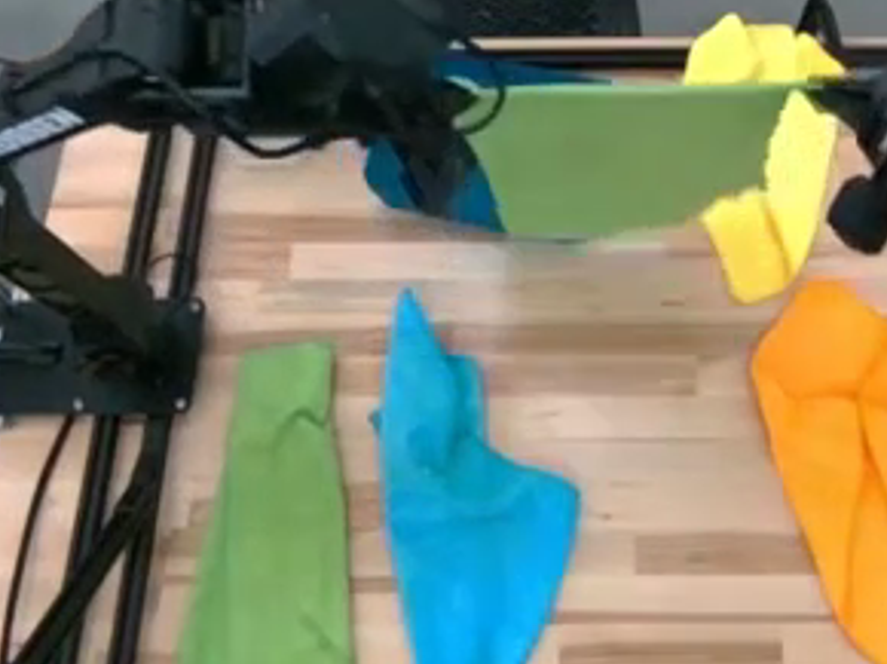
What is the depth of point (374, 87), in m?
0.629
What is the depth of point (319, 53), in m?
0.541
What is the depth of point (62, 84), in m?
0.557
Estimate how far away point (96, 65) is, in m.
0.541
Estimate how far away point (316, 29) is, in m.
0.534
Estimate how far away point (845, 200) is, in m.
0.635
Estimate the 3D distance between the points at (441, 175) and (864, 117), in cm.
28.5
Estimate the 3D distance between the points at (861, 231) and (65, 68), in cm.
49.4
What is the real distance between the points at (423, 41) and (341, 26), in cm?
9.2
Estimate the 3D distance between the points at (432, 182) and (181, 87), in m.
0.167
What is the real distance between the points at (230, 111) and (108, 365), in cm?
48.6
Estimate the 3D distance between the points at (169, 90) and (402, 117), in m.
0.170
